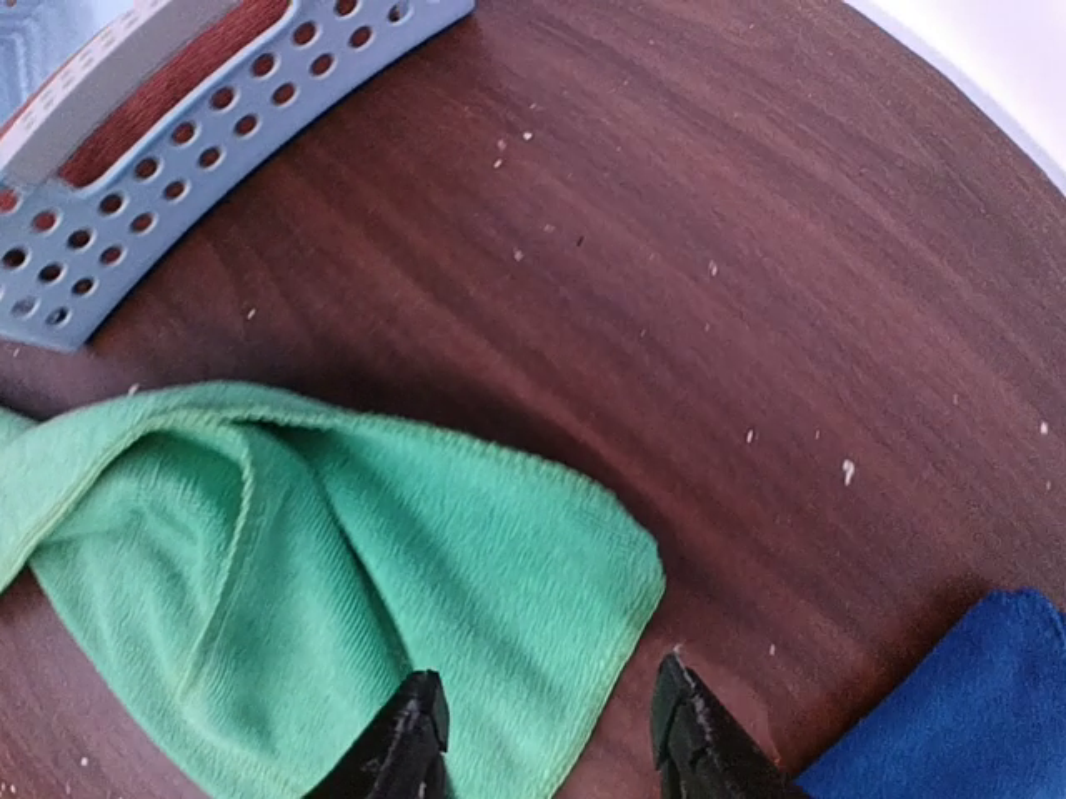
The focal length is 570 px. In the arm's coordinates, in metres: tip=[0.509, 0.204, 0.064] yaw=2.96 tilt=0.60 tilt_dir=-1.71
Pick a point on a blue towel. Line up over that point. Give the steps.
Blue towel: pixel (971, 728)
Going straight down, the gripper lands at: (555, 641)
Gap right in the image ≈ 0.111 m
Gap up in the image ≈ -0.034 m
Image right, in the arm's axes = (cos(yaw), sin(yaw)) = (cos(2.96), sin(2.96)) = (-0.984, 0.181)
Image up, in the arm's axes = (-sin(yaw), cos(yaw)) = (-0.181, -0.984)
Move = gap right × image right + gap up × image up = 0.111 × (-0.984, 0.181) + (-0.034) × (-0.181, -0.984) = (-0.103, 0.054) m
Target = tip + move = (0.509, 0.204) + (-0.103, 0.054) = (0.406, 0.258) m
Distance to move = √((-0.103)² + 0.054²) = 0.116 m
Already lined up (within 0.02 m)? 0.116 ≥ 0.02, so no
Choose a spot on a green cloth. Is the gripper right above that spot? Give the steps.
Green cloth: pixel (254, 553)
Going straight down, the gripper lands at: (555, 641)
Gap right in the image ≈ -0.074 m
Gap up in the image ≈ 0.022 m
Image right, in the arm's axes = (cos(yaw), sin(yaw)) = (cos(2.96), sin(2.96)) = (-0.984, 0.181)
Image up, in the arm's axes = (-sin(yaw), cos(yaw)) = (-0.181, -0.984)
Move = gap right × image right + gap up × image up = -0.074 × (-0.984, 0.181) + 0.022 × (-0.181, -0.984) = (0.069, -0.035) m
Target = tip + move = (0.509, 0.204) + (0.069, -0.035) = (0.578, 0.169) m
Distance to move = √(0.069² + (-0.035)²) = 0.077 m
Lined up (within 0.02 m)? 0.077 ≥ 0.02, so no
